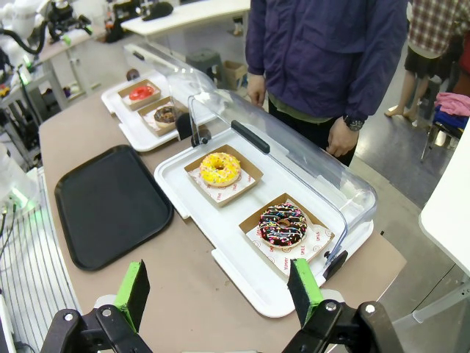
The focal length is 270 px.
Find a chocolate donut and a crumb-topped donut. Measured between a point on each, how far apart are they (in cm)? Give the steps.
Chocolate donut: pixel (283, 222), depth ≈ 49.7 cm
Crumb-topped donut: pixel (221, 169), depth ≈ 61.4 cm
Gap across the image ≈ 16.2 cm
Depth gap = 61.4 − 49.7 = 11.7 cm
Distance = √(gap across the image² + depth gap²) = √(16.2² + 11.7²) = 20.0 cm
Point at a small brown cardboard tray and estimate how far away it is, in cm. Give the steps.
Location: (221, 195)
Edges: (200, 188), (247, 159)
Size in the image = √((247 − 200)² + (188 − 159)²) = 55 px
True size ≈ 12.9 cm
Distance = focal length × true size / size in the image = 270 × 12.9 / 55 = 63.3 cm
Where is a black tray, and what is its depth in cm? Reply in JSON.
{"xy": [113, 206], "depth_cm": 59.6}
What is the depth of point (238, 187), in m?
0.60
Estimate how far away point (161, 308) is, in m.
0.44
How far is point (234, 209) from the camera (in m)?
0.57
